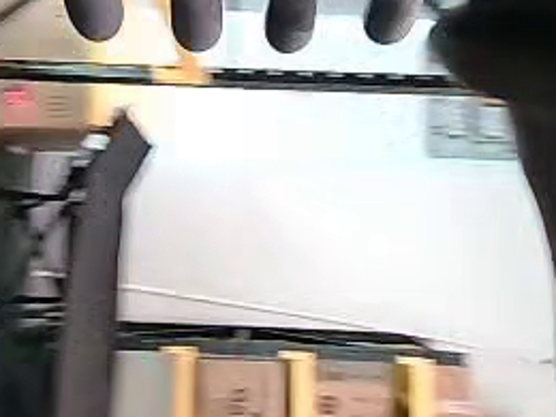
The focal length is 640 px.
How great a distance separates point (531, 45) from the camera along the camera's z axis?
5.9 cm

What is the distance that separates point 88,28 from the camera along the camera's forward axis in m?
0.174

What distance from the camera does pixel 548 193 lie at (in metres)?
0.067

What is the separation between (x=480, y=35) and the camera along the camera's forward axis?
0.211 ft
